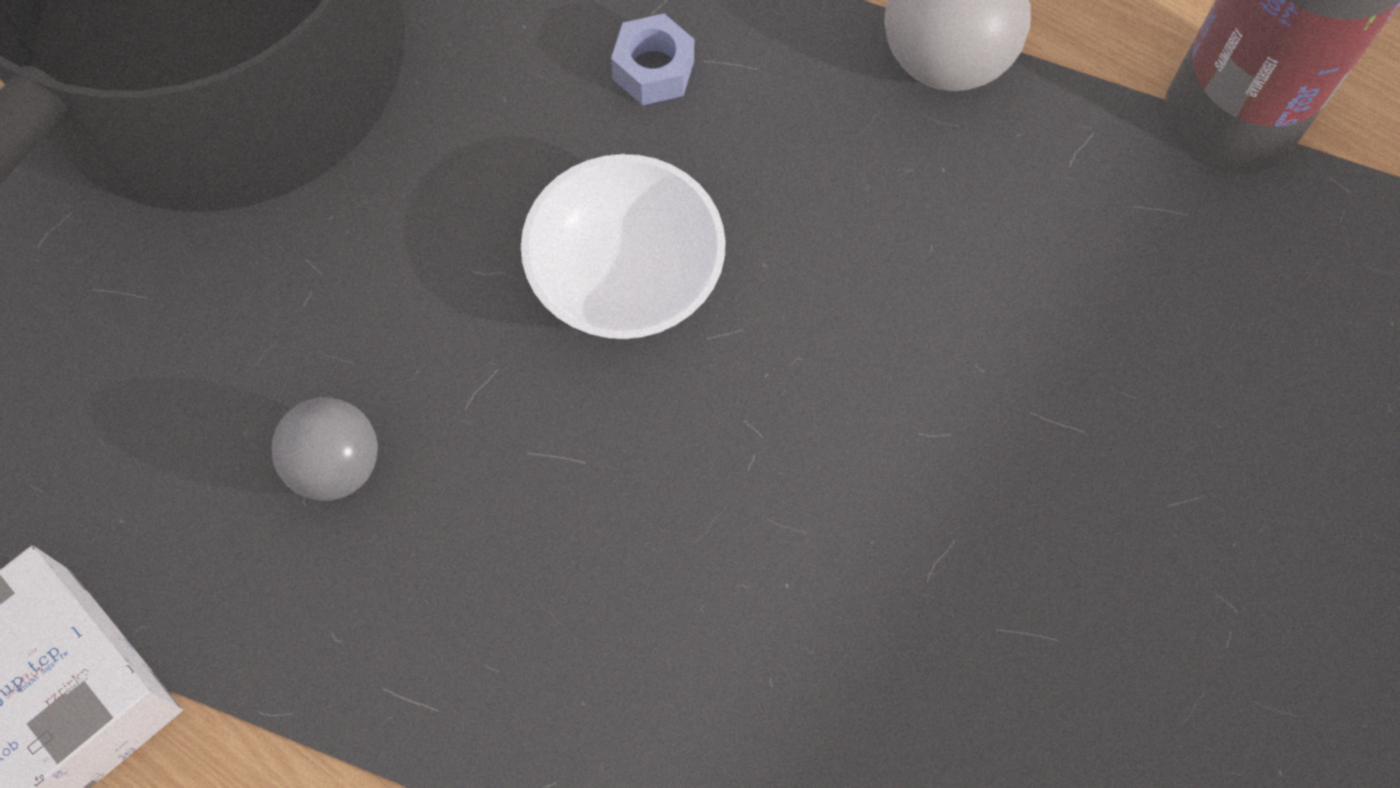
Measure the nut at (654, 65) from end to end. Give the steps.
Real span ≈ 3.7 cm
Edges: (644, 18), (662, 100)
Apparent span = √((662 − 644)² + (100 − 18)²) = 84 px
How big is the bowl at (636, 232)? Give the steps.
Real span ≈ 8.0 cm
Edges: (555, 314), (691, 178)
Apparent span = √((691 − 555)² + (314 − 178)²) = 192 px
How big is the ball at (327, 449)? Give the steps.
Real span ≈ 3.8 cm
Edges: (272, 449), (376, 449)
Apparent span = 376 − 272 = 104 px
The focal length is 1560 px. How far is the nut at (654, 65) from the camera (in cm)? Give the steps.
Depth = focal length × real span / apparent span = 1560 × 3.7 / 84 = 68.7 cm
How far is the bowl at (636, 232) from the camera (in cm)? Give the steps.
Depth = focal length × real span / apparent span = 1560 × 8.0 / 192 = 65.0 cm
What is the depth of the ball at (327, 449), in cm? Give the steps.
Depth = focal length × real span / apparent span = 1560 × 3.8 / 104 = 57.0 cm
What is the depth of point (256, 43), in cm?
68.5
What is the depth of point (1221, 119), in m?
0.643
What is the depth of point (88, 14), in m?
0.689
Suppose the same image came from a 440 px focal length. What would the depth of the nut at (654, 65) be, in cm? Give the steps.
Depth = focal length × real span / apparent span = 440 × 3.7 / 84 = 19.4 cm
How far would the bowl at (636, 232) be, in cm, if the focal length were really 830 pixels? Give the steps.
Depth = focal length × real span / apparent span = 830 × 8.0 / 192 = 34.6 cm
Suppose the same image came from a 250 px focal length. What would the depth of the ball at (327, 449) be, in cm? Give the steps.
Depth = focal length × real span / apparent span = 250 × 3.8 / 104 = 9.1 cm
